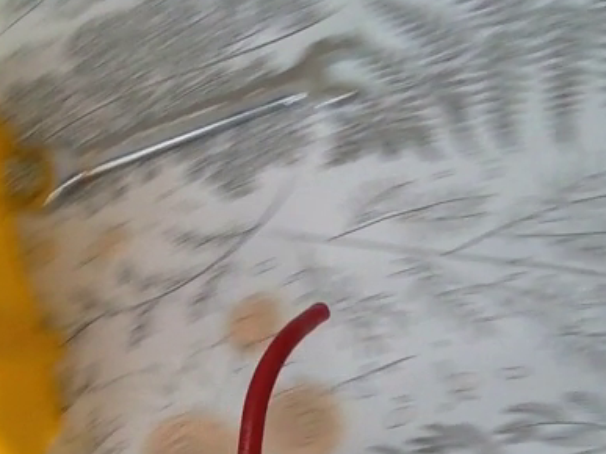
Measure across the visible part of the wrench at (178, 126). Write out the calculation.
Physical size ≈ 13.7 cm
Endpoints: (9, 188), (328, 72)
Size in the image = √((328 − 9)² + (188 − 72)²) = 339 px
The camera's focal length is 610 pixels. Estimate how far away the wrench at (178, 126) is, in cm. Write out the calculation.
Distance from the camera = focal length × physical size ÷ size in the image = 610 × 13.7 ÷ 339 = 24.7 cm
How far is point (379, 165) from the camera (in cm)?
22.1
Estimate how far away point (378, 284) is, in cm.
21.4
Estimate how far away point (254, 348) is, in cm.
22.1
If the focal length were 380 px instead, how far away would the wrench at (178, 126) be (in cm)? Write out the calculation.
Distance from the camera = focal length × physical size ÷ size in the image = 380 × 13.7 ÷ 339 = 15.4 cm
